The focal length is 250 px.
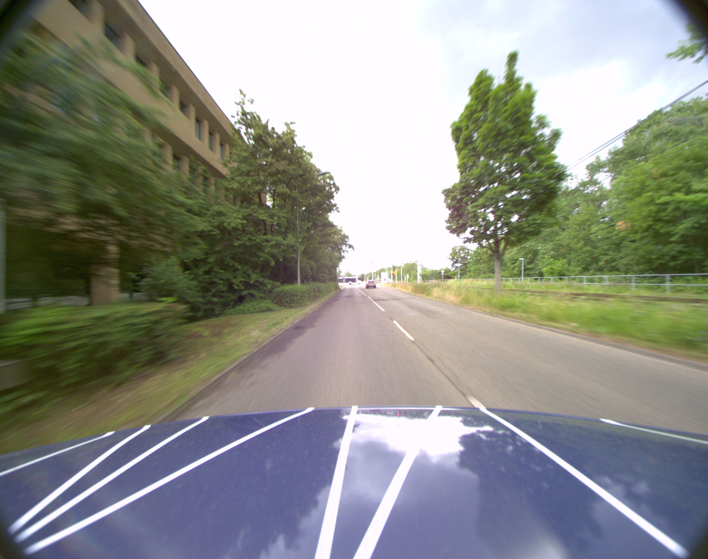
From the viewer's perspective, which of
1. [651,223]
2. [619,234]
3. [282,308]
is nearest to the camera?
[282,308]

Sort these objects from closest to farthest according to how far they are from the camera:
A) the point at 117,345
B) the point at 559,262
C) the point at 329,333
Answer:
the point at 117,345, the point at 329,333, the point at 559,262

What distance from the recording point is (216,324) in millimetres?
9981

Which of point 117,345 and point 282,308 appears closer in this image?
point 117,345

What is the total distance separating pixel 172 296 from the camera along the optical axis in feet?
35.4

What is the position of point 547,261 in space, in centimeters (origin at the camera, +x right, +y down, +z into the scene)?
(2593, -286, 3355)

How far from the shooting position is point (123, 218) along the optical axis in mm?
4313

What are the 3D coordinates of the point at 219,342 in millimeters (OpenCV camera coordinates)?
(-3674, 1611, 6707)

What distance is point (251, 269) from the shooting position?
1417cm

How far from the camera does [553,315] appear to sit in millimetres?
7308

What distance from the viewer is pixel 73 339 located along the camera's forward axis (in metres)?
2.97

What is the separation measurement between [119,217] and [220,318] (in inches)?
373

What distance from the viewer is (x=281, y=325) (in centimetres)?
905

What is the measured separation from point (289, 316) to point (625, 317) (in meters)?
11.0

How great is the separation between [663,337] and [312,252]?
19569 millimetres

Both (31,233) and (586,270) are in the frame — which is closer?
(31,233)

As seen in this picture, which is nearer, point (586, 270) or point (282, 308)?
point (282, 308)

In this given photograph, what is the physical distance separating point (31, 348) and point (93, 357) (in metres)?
0.59

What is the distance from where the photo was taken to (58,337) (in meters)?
3.06

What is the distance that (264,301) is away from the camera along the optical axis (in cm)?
1428

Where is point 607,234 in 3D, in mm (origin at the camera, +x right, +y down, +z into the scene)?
(24710, -4683, 24421)

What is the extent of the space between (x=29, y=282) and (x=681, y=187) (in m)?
29.4

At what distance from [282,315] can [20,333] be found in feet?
30.5
